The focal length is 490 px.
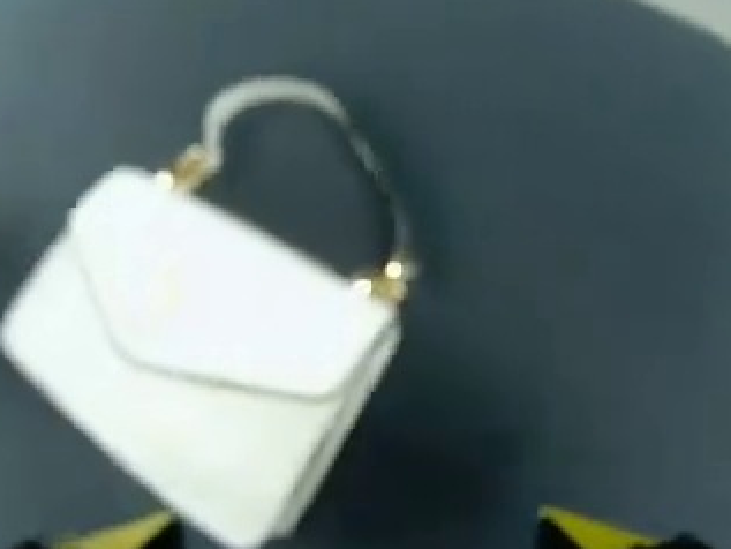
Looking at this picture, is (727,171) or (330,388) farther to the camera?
(727,171)

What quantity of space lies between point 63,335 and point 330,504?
0.175m

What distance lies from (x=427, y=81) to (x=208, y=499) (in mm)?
286

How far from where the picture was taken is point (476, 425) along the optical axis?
0.247 metres

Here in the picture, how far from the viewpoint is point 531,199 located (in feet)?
0.926

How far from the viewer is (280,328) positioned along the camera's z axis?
0.218 metres

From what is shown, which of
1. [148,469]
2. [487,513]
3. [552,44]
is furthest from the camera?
[552,44]

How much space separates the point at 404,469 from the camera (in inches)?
9.64

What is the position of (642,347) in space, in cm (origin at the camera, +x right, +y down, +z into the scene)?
(15.8, 3.7, 24.7)

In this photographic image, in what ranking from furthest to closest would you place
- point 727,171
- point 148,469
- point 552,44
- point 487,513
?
point 552,44 → point 727,171 → point 487,513 → point 148,469

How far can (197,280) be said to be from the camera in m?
0.231

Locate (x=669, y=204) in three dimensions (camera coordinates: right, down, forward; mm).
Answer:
(194, -51, 271)

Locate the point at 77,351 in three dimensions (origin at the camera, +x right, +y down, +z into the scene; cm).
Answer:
(-15.4, 3.7, 22.8)

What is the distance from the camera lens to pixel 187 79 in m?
0.350

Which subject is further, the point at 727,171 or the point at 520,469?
the point at 727,171

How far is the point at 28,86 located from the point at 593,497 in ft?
1.936

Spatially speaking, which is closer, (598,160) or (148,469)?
(148,469)

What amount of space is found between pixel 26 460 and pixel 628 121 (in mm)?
486

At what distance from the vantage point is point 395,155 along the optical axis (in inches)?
11.91

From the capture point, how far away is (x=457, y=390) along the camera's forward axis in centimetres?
25.4

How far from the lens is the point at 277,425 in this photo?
0.206m

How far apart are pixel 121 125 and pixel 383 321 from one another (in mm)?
278

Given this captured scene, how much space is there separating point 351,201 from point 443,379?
0.389 feet
